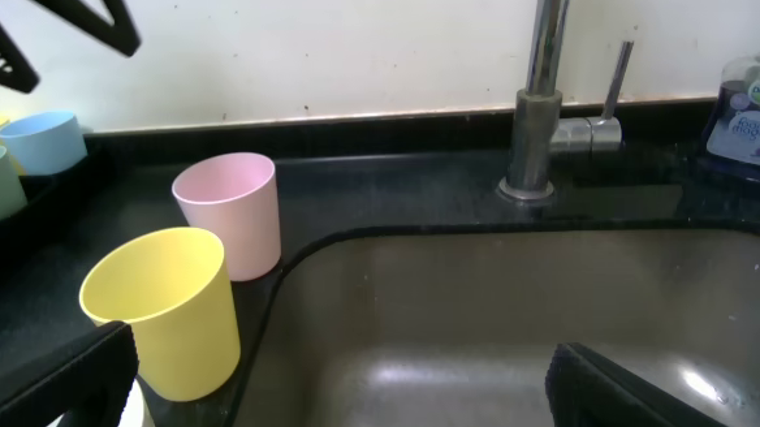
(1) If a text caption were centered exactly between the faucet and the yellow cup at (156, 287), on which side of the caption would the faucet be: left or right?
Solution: right
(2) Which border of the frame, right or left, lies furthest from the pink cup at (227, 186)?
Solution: right
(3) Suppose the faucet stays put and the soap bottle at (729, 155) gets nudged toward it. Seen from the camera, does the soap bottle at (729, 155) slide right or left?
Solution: left
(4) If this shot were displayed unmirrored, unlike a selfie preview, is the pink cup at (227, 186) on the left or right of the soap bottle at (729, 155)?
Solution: left
